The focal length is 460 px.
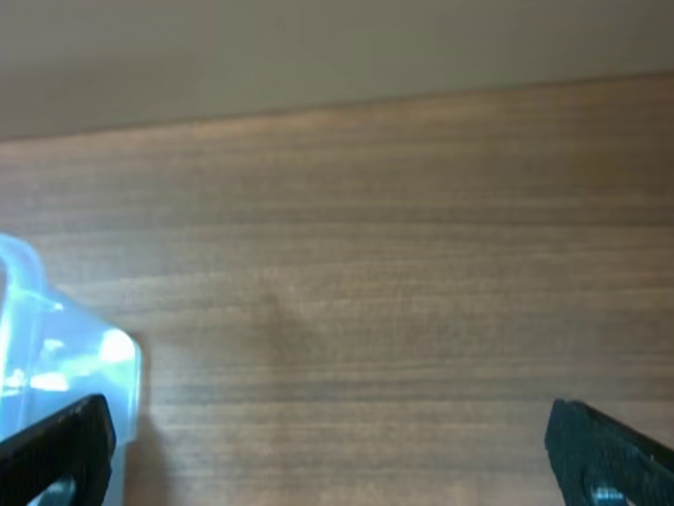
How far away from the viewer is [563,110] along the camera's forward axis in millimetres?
365

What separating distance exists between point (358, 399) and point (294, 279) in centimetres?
9.6

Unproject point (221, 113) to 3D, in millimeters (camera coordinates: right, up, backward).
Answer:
(-99, 120, -390)

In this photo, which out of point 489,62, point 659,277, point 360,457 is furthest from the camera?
point 489,62

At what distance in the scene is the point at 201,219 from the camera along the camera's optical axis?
1.173 feet

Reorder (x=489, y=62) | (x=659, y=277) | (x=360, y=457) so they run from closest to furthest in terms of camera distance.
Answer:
(x=360, y=457) → (x=659, y=277) → (x=489, y=62)

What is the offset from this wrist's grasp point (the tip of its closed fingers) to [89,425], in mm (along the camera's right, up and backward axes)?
(-48, 2, 9)

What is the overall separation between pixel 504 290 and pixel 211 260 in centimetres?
21.3

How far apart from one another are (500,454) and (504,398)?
0.03m

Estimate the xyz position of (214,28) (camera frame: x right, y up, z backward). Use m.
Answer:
(-0.084, 0.152, -0.309)

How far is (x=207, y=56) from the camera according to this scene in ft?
1.09

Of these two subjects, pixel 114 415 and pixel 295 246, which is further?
pixel 295 246

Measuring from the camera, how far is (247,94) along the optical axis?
0.37m

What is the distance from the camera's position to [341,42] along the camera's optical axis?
0.33 meters

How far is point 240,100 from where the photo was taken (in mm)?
376

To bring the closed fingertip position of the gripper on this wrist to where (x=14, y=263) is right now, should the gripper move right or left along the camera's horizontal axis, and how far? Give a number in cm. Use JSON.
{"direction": "left", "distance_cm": 14.5}

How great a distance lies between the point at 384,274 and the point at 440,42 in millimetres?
175

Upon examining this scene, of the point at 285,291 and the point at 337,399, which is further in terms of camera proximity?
the point at 285,291

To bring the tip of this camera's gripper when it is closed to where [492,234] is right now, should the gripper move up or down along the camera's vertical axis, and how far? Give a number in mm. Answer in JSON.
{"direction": "up", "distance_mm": 48}

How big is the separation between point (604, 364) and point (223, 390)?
0.25m

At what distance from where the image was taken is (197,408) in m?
0.30

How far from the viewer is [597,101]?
1.198 ft

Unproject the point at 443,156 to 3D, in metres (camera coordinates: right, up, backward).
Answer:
(0.084, 0.076, -0.359)

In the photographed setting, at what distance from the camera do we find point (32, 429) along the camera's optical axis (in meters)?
0.07

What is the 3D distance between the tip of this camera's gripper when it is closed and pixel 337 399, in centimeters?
21.0

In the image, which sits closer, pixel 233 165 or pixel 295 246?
pixel 295 246
